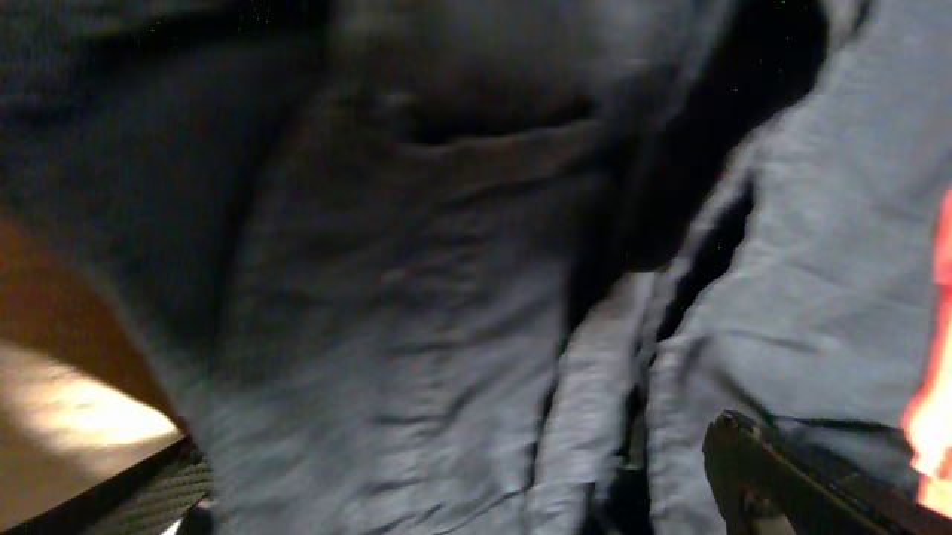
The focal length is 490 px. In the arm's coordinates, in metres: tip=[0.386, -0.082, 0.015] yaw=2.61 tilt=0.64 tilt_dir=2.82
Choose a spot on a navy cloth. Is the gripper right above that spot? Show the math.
Navy cloth: at (445, 268)
Where the gripper would land: (429, 396)
Gap right in the image: about 0.006 m
Gap up in the image: about 0.030 m
Image right, in the arm's axes = (cos(yaw), sin(yaw)) = (cos(2.61), sin(2.61)) = (-0.862, 0.507)
Image up, in the arm's axes = (-sin(yaw), cos(yaw)) = (-0.507, -0.862)
Move = gap right * image right + gap up * image up = 0.006 * (-0.862, 0.507) + 0.030 * (-0.507, -0.862) = (-0.020, -0.023) m
Goal = tip + move = (0.386, -0.082) + (-0.020, -0.023) = (0.366, -0.105) m
Length of the move = sqrt((-0.020)^2 + (-0.023)^2) = 0.030 m
Lined up (within 0.02 m)? 0.030 >= 0.02, so no
